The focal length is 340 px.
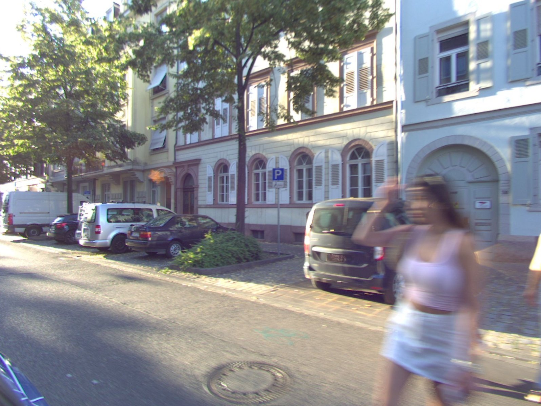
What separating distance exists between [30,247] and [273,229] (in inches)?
433

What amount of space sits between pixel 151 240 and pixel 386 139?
28.5ft

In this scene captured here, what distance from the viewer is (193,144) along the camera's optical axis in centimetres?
1964

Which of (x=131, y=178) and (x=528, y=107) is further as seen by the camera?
(x=131, y=178)

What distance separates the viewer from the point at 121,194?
25939 mm

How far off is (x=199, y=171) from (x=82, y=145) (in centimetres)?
587

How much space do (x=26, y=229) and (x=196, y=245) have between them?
50.3ft

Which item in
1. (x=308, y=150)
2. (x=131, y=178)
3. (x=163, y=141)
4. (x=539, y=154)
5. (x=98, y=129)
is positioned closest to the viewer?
(x=539, y=154)

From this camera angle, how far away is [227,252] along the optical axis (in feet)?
30.1

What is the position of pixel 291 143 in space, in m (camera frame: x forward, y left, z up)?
(14.96, -0.94, 2.56)

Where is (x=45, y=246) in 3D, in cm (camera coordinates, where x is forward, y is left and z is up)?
(1573, 1035, -194)

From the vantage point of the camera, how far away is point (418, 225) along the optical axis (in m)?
1.84

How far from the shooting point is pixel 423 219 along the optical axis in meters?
1.83

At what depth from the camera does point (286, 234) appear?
15.0 metres

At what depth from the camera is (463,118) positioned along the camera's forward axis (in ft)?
34.0

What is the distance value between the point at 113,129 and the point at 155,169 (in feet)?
14.4

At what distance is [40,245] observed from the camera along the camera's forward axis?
52.2ft

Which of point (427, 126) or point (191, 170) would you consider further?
point (191, 170)

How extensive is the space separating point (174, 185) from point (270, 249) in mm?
10113

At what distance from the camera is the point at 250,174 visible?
16.8 metres

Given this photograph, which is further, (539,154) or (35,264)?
(35,264)

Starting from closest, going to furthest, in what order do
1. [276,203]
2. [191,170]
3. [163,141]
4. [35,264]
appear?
[35,264], [276,203], [191,170], [163,141]

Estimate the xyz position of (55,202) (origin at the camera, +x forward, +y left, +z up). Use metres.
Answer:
(20.24, 12.72, 0.04)
